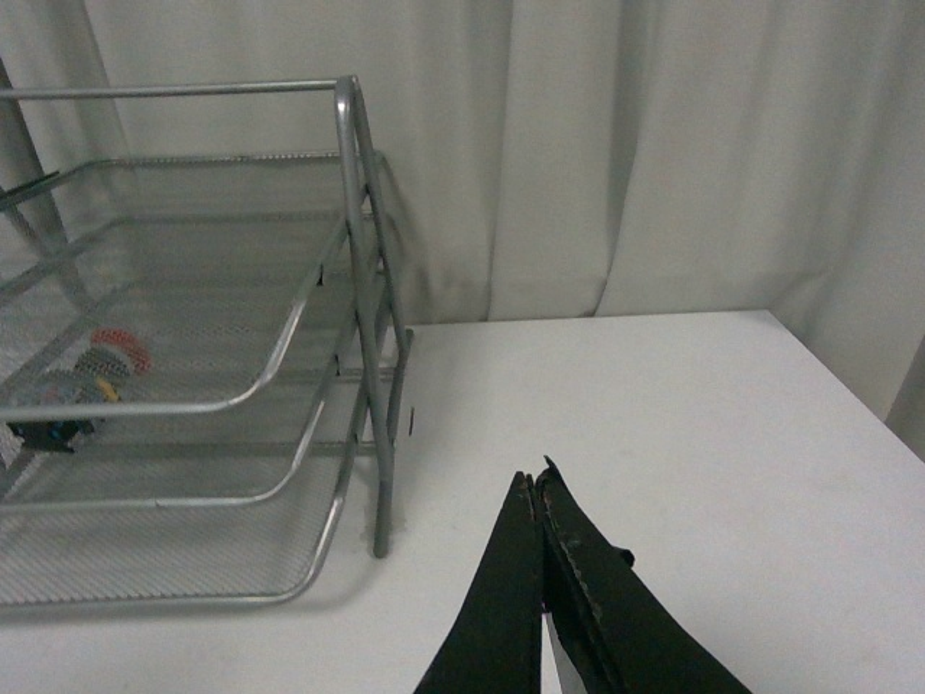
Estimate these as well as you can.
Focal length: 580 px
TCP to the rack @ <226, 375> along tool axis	6.3 in
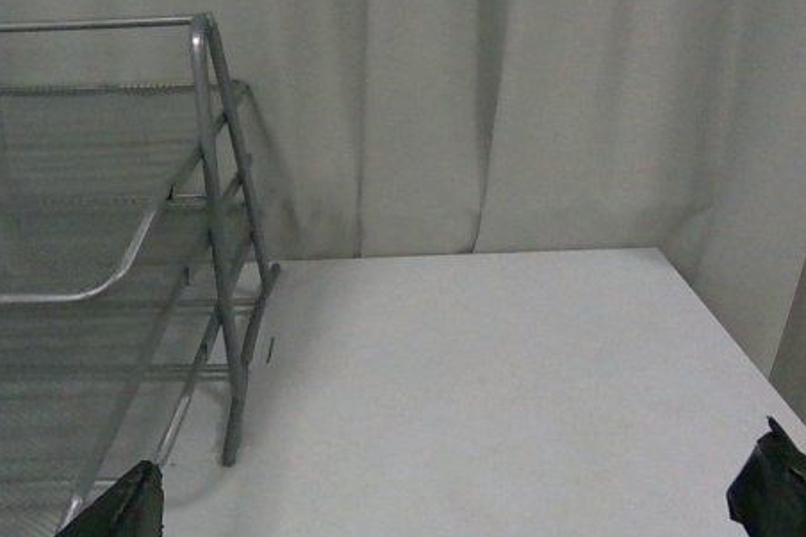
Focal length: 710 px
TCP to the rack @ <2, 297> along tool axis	9.1 in
